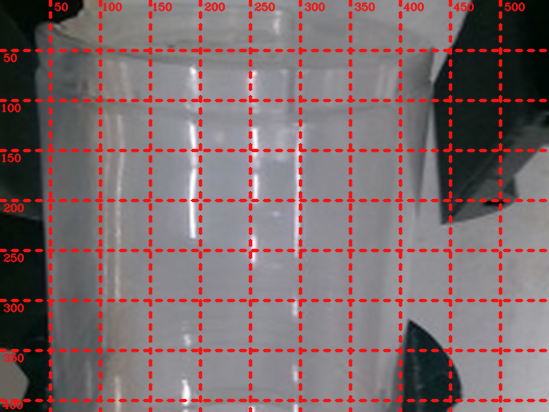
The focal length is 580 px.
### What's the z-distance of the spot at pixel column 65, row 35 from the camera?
8.2cm

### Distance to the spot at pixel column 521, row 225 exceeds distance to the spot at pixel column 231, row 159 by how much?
15.4cm

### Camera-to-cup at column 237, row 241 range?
8.3cm

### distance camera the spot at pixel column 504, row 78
7.4cm

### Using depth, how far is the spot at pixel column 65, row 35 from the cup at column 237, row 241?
3.8cm

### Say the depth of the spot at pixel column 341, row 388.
9.0cm

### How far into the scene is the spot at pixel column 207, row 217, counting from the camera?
8.2cm

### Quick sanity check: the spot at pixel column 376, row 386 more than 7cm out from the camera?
yes

